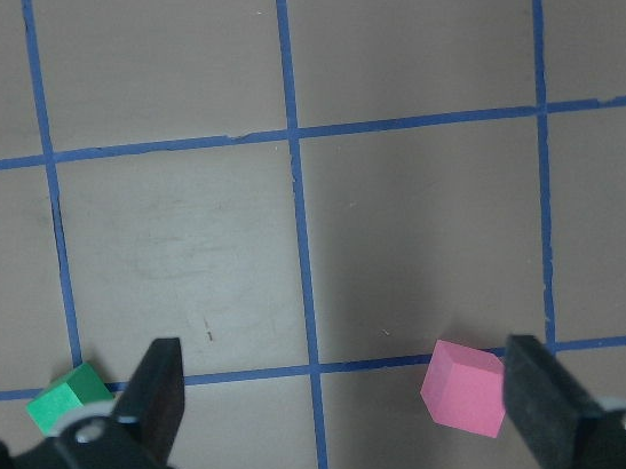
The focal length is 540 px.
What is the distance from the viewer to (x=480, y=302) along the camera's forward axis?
53.4cm

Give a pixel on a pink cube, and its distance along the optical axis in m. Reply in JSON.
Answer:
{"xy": [464, 388], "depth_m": 0.476}

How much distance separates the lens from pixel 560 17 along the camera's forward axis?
496 mm

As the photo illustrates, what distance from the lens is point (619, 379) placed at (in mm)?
546

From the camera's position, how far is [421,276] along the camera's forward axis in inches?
20.83

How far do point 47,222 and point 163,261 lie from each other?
0.387 feet

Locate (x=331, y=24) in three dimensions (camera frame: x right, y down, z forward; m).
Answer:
(0.017, -0.196, 0.493)

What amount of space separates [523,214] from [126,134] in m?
0.390

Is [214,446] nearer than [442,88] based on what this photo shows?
No

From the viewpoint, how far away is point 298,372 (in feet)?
1.777

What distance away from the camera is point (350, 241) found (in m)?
0.523

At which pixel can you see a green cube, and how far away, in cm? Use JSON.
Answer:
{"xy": [66, 397], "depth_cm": 49.6}

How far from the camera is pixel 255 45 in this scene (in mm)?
495

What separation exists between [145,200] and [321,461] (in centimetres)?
31.7

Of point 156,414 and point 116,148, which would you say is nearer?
point 156,414

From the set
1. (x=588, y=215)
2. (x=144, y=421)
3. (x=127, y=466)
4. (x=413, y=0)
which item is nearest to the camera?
(x=127, y=466)

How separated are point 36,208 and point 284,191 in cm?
24.2

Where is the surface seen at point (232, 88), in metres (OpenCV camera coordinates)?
(-0.076, -0.138, 0.500)

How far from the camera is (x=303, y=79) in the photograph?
500mm
